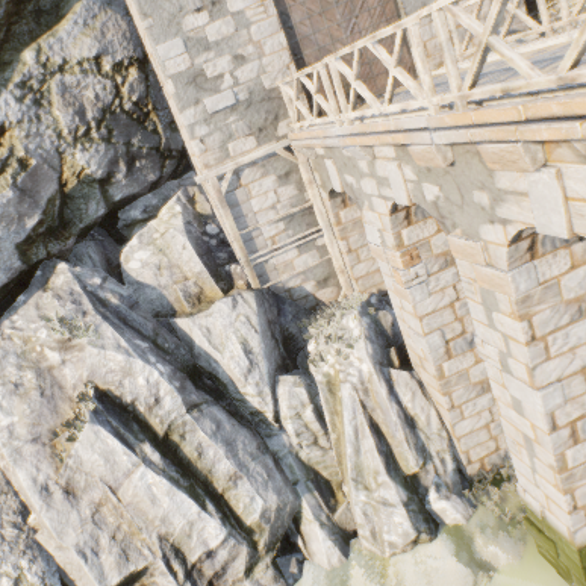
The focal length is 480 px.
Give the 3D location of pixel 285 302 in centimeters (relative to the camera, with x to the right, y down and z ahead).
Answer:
(-30, 20, 1295)

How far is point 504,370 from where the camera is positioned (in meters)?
7.93

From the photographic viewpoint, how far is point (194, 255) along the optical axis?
479 inches

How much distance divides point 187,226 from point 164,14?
16.5 feet

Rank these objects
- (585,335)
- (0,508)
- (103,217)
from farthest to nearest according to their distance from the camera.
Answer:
(103,217) → (0,508) → (585,335)

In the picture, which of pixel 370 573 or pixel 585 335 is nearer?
pixel 585 335

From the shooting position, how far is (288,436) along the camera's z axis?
11612mm

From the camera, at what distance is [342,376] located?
11678 mm

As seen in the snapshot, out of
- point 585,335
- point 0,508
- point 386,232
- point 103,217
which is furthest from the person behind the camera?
point 103,217

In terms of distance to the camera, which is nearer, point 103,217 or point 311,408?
point 311,408

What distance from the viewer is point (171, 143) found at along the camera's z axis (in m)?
12.6

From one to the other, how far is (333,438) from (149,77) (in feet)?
33.1

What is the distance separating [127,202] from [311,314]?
5841 mm

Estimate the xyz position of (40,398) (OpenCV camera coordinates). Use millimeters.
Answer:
(-5812, 2412, 10494)

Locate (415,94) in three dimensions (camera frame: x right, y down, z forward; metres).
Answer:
(1.48, -2.50, 6.21)

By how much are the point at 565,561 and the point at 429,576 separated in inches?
95.3

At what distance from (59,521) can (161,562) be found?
2296 millimetres

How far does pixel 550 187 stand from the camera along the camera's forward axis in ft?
17.0

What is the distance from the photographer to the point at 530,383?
7.45 m

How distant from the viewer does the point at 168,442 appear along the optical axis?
10618 millimetres

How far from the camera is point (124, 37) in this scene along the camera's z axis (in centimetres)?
1148

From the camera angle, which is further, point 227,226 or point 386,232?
point 227,226

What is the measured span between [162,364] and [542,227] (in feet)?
26.5
